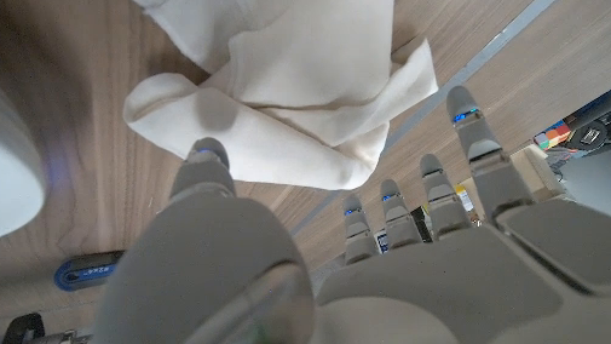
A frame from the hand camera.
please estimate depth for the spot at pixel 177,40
Its depth is about 5.8 inches.
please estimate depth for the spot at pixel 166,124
Its depth is about 5.8 inches.
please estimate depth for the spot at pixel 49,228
Its depth is about 11.1 inches.
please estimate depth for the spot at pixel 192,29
Its depth is about 5.8 inches.
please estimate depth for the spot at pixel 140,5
Its depth is about 5.4 inches.
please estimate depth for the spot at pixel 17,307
Its depth is about 17.5 inches.
